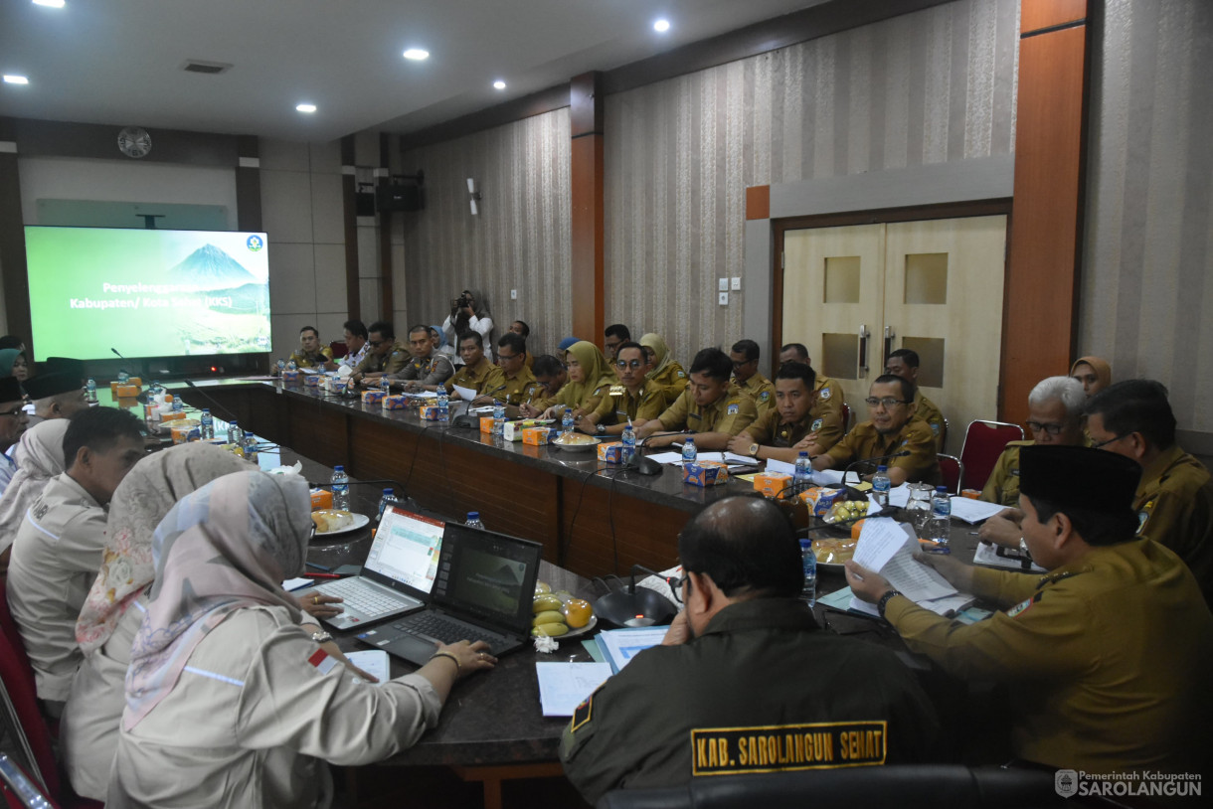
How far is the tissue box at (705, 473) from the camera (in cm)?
301.8
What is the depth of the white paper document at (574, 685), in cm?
154.6
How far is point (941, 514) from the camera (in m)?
2.477
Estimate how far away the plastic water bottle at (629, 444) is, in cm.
351.5
